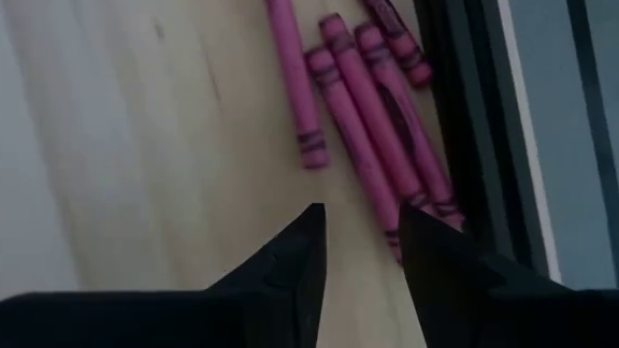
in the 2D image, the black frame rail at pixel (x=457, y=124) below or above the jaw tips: Above.
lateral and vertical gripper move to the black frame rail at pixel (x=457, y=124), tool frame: Right: 34 mm, up: 23 mm.
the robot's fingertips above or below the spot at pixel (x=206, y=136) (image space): Below.
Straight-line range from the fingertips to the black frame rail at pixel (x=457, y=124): 49 mm.
